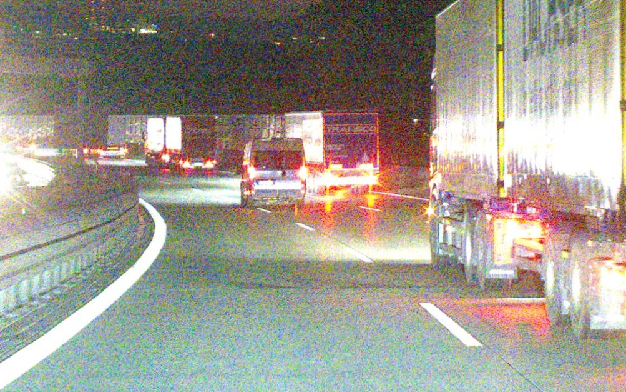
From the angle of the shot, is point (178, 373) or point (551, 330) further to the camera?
point (551, 330)

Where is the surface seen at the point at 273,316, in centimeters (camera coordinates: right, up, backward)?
(-44, -131, -2345)

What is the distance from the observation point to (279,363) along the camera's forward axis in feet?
58.5

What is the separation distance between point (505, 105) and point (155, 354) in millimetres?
9144

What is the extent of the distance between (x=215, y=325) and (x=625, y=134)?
20.1ft

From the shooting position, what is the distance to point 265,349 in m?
19.2

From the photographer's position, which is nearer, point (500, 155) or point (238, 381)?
point (238, 381)

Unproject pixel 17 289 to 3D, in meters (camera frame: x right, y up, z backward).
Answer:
(-2.93, -0.91, -21.20)

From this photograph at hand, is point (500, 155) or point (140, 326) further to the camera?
point (500, 155)

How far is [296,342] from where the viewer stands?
65.3 feet

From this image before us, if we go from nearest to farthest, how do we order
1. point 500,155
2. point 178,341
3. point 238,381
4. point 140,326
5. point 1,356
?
point 238,381
point 1,356
point 178,341
point 140,326
point 500,155

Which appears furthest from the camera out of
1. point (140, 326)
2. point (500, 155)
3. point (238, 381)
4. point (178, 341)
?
point (500, 155)

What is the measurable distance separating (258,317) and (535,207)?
3622 millimetres

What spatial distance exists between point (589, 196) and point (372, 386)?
471cm

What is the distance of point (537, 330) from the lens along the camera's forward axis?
21448 mm

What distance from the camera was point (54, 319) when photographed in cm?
2331

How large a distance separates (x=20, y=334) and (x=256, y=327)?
249 cm

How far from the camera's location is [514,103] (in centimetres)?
2549

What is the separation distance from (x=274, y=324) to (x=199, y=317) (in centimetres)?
142

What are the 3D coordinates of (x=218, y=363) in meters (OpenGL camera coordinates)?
(-0.79, -1.39, -17.83)

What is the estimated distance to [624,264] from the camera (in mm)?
18326

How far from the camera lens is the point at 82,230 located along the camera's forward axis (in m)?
28.0

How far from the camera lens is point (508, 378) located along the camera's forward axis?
16359 mm
